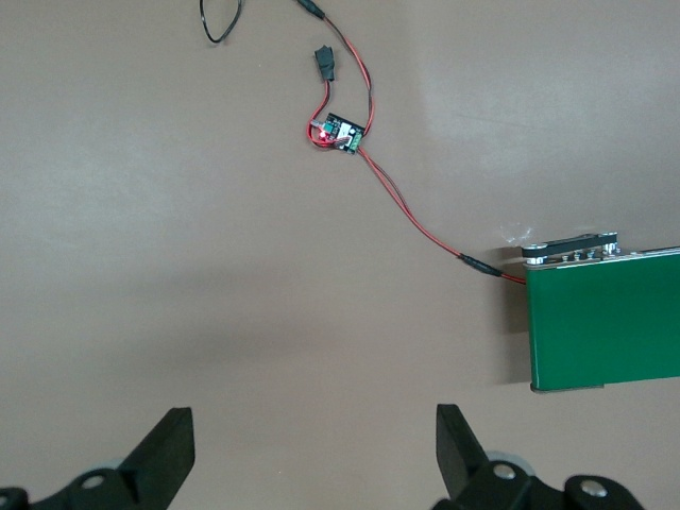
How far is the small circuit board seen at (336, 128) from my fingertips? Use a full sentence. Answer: From the end effector fingertips to the small circuit board seen at (336, 128) it is 0.41 meters.
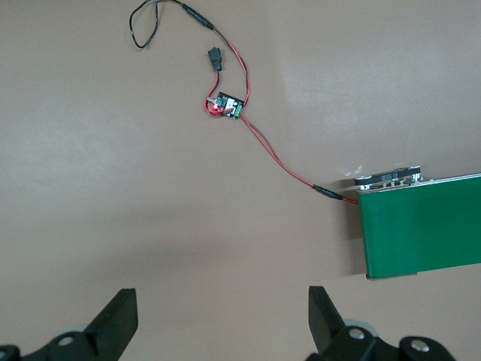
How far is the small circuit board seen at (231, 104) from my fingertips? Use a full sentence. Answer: From the end effector fingertips to the small circuit board seen at (231, 104) it is 0.42 meters.
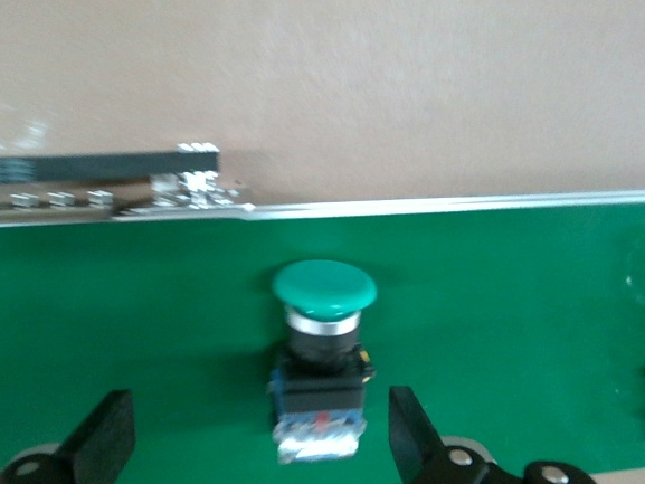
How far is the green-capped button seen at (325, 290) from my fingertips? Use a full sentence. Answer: From the end effector fingertips to the green-capped button seen at (325, 290) it is 0.05 meters.
